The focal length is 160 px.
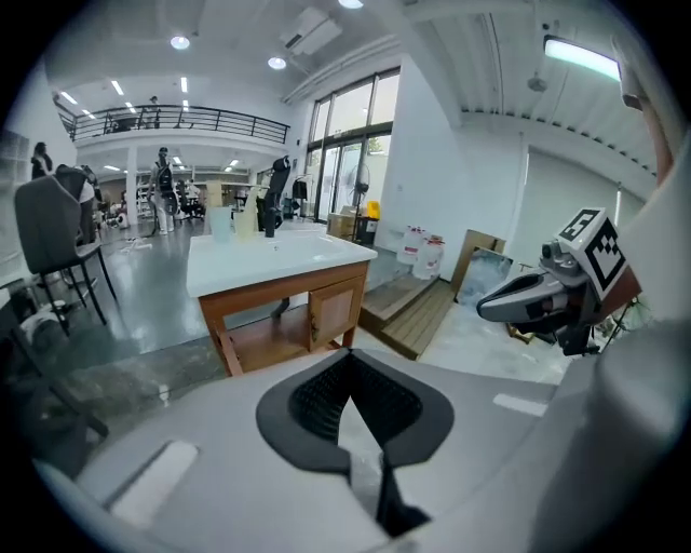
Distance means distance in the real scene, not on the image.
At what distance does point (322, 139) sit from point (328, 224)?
3.022 meters

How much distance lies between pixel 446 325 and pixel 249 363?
1.733 m

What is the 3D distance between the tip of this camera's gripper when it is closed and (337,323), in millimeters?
585

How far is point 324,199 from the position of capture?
14.763 ft

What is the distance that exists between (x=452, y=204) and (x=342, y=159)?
3.078m

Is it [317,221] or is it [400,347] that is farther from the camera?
[317,221]

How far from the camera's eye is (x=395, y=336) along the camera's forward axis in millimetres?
1158

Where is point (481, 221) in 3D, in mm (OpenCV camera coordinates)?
(2022, -780, 2006)

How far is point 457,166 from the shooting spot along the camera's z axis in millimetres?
2033

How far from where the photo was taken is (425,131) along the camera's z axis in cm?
216.8

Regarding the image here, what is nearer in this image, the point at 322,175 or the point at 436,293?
the point at 436,293

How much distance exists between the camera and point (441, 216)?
2416 millimetres

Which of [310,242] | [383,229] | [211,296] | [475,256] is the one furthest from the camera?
[383,229]

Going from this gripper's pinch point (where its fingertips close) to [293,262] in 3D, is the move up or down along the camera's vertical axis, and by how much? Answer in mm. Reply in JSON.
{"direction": "up", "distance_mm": 79}

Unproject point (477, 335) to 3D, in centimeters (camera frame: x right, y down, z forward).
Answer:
(137.5, 65.7, 139.2)

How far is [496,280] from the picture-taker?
1597 millimetres

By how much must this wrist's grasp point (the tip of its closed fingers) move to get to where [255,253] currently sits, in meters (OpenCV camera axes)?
(-0.272, -0.111, 0.319)

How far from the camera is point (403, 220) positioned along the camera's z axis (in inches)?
113.98

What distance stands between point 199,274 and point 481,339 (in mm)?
2087

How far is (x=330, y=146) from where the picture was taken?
394.2cm

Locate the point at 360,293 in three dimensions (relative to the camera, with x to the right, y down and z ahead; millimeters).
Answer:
(54, 86, 699)

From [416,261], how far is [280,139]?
626.8 centimetres

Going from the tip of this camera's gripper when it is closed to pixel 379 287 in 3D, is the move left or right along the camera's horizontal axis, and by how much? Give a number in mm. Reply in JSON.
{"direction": "right", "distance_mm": 322}

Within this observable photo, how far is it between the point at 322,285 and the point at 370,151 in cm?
404.7

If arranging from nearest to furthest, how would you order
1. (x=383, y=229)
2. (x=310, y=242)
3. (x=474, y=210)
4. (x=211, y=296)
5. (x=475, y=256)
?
(x=211, y=296)
(x=310, y=242)
(x=475, y=256)
(x=474, y=210)
(x=383, y=229)

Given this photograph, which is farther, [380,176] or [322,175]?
[322,175]

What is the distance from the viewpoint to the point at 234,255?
383 mm
